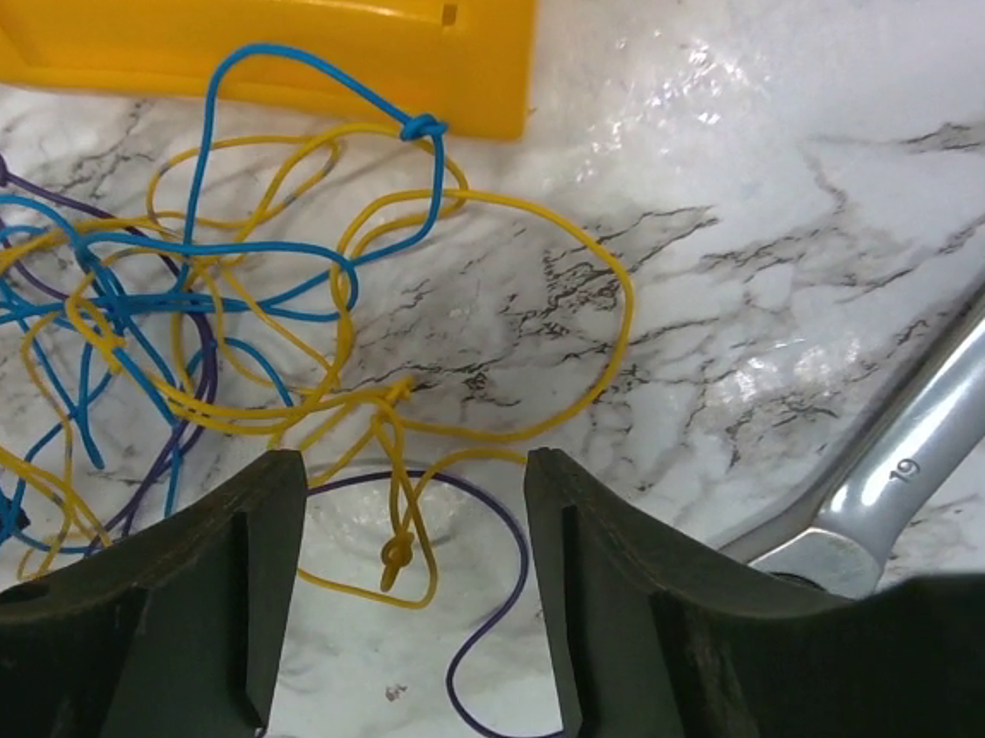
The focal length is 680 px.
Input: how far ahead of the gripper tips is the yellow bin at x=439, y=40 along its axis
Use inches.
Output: 1.4in
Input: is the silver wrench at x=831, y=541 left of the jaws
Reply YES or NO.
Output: NO
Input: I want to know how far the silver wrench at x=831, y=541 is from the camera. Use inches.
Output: 6.0in
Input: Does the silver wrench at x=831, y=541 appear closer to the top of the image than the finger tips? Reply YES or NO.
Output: NO
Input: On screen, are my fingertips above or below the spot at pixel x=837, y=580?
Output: above
